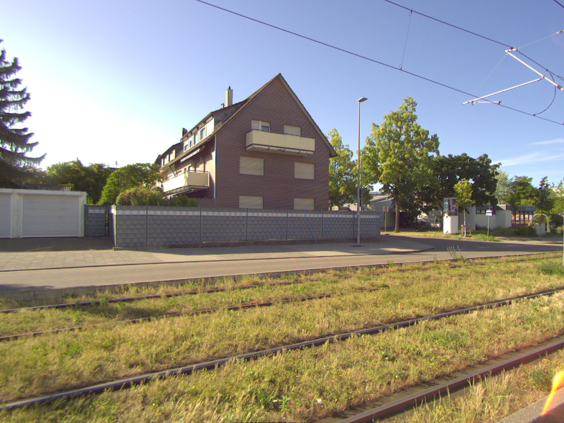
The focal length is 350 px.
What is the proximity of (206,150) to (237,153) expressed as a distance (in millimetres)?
2523

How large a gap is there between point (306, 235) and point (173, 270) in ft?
37.7

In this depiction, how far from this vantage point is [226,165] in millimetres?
24524

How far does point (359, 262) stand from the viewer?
1207 centimetres

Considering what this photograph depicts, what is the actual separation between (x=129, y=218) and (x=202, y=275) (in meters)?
8.85

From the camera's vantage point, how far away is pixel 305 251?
626 inches

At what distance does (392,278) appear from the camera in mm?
8952

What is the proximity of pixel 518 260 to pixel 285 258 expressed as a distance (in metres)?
8.32

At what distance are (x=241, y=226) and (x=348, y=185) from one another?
102 ft

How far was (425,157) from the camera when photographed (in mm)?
39279

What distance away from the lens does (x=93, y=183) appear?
48.5m

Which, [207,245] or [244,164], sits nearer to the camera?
[207,245]

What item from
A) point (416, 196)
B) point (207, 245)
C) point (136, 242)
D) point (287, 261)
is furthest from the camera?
point (416, 196)

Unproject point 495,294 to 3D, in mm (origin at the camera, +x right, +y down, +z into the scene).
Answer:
(4309, 1608, 7141)

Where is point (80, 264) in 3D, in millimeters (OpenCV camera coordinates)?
(-6240, 1559, 10541)

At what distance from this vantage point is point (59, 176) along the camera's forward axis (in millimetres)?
46150

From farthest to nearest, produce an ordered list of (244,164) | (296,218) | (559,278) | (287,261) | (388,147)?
(388,147) → (244,164) → (296,218) → (287,261) → (559,278)

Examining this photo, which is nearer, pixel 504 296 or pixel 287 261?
pixel 504 296

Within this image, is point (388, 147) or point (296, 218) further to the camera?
point (388, 147)

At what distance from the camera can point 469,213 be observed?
152 ft

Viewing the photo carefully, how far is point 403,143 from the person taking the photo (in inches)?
1498

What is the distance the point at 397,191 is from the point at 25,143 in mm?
38434

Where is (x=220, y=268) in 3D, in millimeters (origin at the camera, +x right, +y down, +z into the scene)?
(-1823, 1614, 10224)
